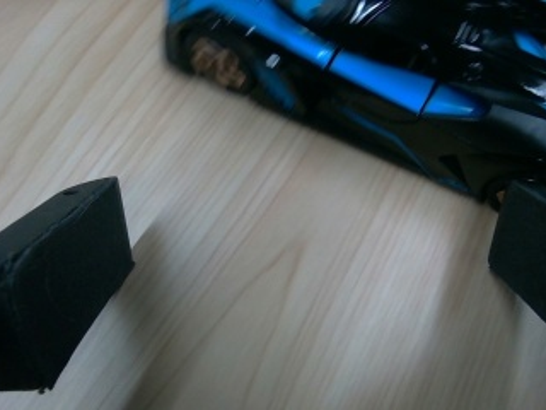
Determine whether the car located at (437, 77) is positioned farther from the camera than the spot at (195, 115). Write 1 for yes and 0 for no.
0
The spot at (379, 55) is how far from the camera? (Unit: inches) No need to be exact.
about 4 in
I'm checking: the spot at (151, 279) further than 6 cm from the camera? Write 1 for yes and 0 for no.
1
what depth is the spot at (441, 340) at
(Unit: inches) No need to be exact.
about 3 in
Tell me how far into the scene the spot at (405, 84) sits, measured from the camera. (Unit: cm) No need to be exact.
about 8 cm
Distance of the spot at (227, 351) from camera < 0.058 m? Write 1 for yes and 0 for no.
0
